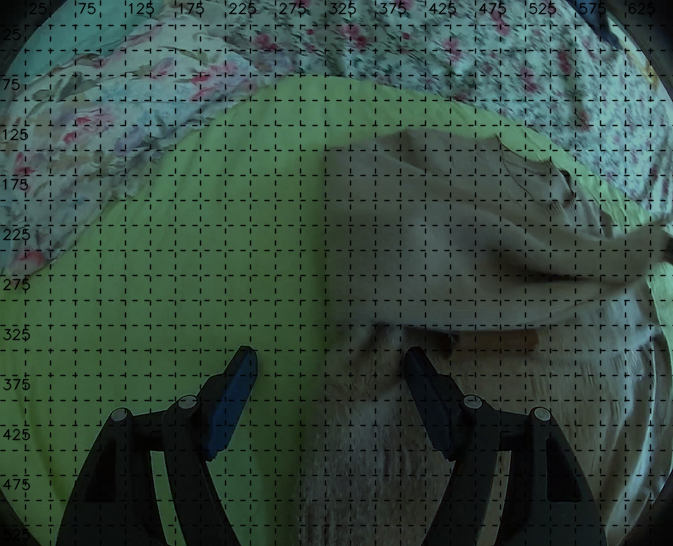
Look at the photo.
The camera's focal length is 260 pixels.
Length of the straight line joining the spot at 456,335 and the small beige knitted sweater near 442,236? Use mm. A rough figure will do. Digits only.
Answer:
53
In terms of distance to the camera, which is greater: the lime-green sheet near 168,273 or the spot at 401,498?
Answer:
lime-green sheet near 168,273
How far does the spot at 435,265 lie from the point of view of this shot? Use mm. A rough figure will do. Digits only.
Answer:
120
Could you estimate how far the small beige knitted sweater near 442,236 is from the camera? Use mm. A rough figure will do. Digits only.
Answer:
128
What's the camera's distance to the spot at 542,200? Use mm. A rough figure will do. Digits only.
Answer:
202
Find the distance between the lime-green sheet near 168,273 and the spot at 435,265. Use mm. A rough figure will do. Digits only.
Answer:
159
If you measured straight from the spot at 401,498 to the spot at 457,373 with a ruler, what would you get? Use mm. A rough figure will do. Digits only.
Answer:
69
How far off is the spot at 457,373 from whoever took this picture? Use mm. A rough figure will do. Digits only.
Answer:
118
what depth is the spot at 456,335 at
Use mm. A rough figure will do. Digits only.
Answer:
120
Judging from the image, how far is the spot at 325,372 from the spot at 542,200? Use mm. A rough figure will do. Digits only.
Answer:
282
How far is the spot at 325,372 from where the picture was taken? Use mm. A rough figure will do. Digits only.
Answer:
110
